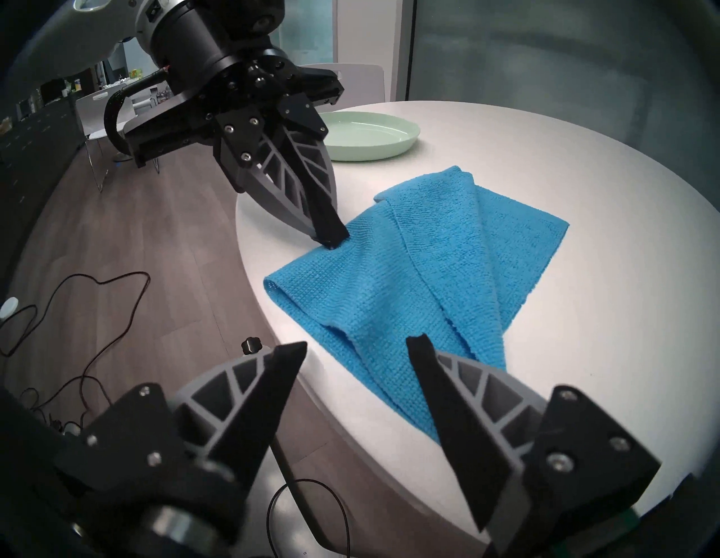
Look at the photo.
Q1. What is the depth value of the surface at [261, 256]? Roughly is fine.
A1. The surface at [261, 256] sits about 19 cm away.

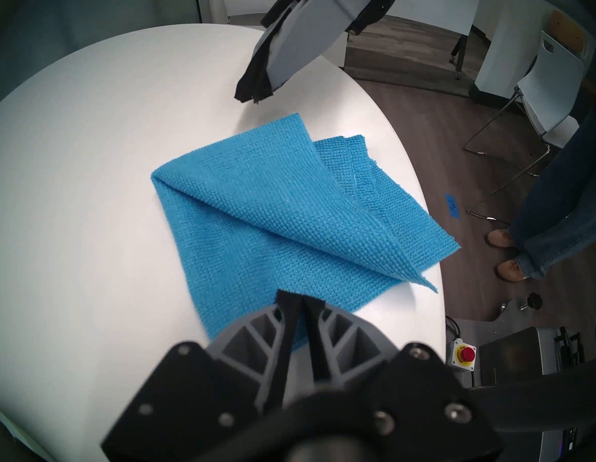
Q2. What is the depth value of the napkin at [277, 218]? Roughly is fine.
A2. The napkin at [277, 218] sits about 13 cm away.

